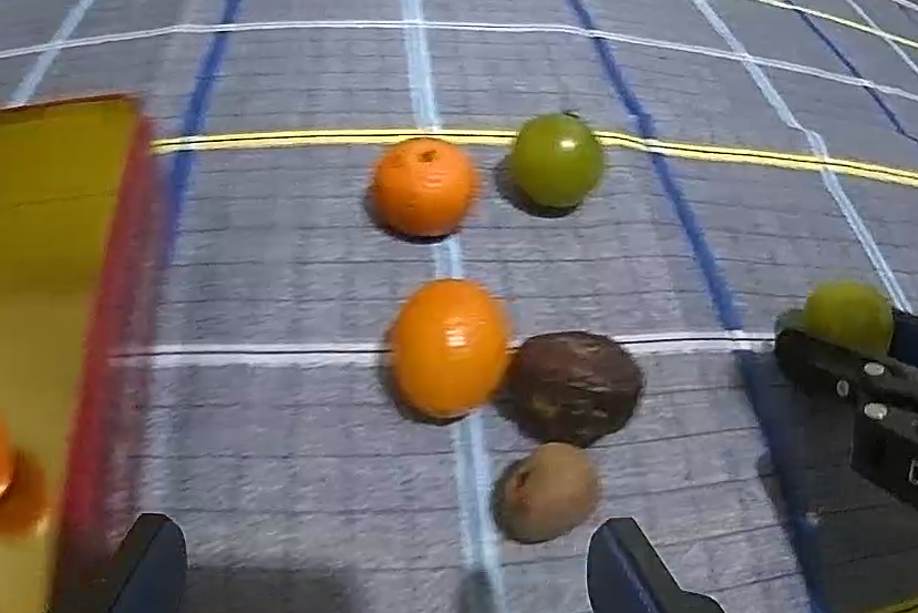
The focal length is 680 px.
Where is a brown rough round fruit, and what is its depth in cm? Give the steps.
Position in the image: (568, 386)
Edge pixels: (506, 377), (639, 399)
Size in pixels = √((639 − 506)² + (399 − 377)²) = 135 px
Actual size ≈ 3.8 cm
Distance from the camera = focal length × actual size ÷ size in pixels = 680 × 3.8 ÷ 135 = 19.1 cm
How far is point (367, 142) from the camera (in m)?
0.279
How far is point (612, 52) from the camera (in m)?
0.337
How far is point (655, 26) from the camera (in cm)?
36.4
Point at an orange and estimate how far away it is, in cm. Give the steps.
Position in the image: (451, 330)
Edge pixels: (449, 279), (449, 417)
Size in pixels = 417 − 279 = 138 px
Actual size ≈ 3.8 cm
Distance from the camera = focal length × actual size ÷ size in pixels = 680 × 3.8 ÷ 138 = 18.7 cm
